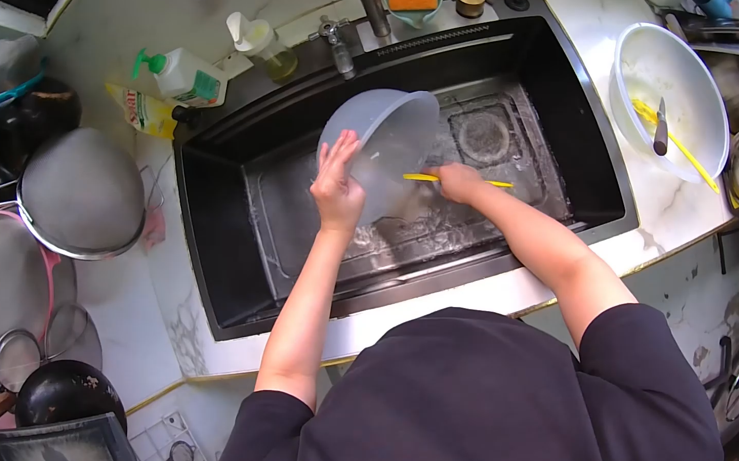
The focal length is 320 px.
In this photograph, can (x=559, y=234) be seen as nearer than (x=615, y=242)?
Yes

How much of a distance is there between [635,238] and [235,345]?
2.272 ft

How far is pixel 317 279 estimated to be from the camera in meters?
0.384

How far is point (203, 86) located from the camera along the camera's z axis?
44.3 cm

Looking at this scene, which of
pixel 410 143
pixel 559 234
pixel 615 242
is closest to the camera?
pixel 559 234

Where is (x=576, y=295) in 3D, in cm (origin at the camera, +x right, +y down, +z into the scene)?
(21.7, 6.6, 27.4)

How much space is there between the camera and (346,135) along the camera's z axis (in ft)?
1.275

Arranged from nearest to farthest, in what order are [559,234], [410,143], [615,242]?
1. [559,234]
2. [615,242]
3. [410,143]

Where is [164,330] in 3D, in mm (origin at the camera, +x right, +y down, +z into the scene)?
(-450, 209, 552)

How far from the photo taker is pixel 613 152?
0.364 m

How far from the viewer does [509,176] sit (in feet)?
1.936

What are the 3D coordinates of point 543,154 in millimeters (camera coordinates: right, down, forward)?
(361, -166, 575)

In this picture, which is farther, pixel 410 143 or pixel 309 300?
pixel 410 143

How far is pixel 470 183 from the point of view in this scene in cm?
46.5

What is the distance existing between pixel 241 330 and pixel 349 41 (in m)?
0.523

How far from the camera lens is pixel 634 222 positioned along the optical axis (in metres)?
0.360

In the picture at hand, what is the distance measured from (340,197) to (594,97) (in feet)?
1.394

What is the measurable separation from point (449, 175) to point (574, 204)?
29.9 cm

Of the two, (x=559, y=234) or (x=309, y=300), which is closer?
(x=559, y=234)

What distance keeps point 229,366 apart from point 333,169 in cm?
41.4

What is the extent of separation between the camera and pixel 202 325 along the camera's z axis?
1.705 feet

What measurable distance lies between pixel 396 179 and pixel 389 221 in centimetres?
9.0

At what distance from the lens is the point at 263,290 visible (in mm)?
680
